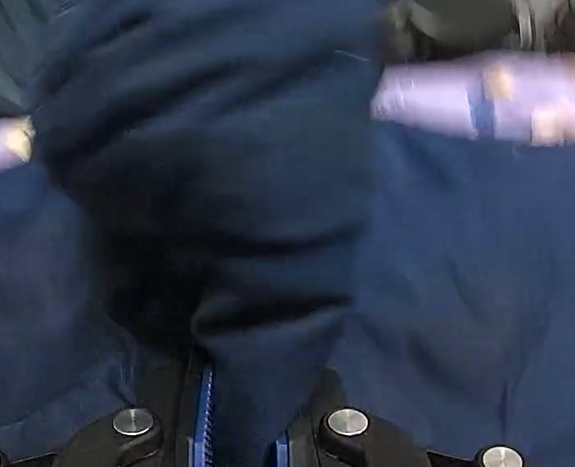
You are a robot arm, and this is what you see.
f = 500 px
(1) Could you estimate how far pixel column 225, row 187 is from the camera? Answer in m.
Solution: 0.074 meters.
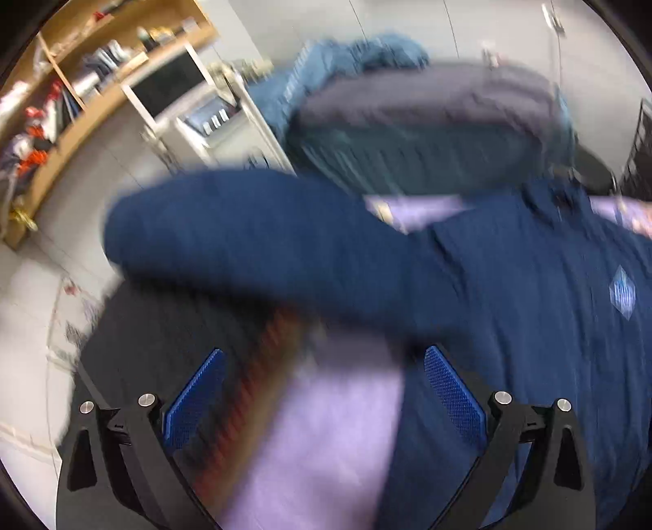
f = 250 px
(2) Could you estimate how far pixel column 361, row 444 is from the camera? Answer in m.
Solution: 0.267 meters.
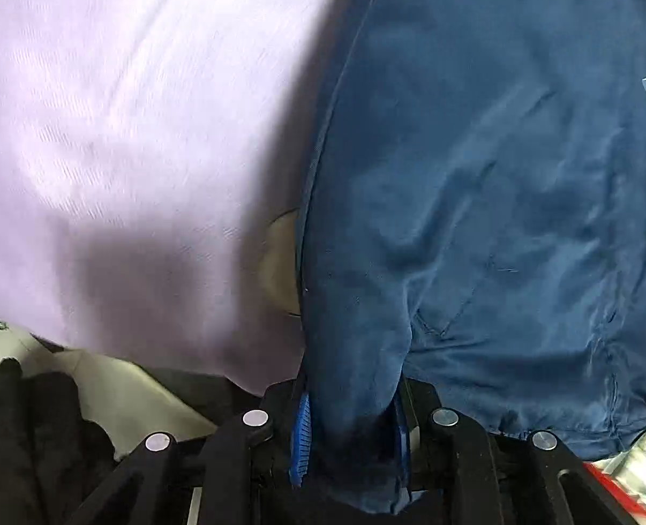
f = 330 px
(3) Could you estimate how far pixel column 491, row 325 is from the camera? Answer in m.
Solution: 0.136 meters.
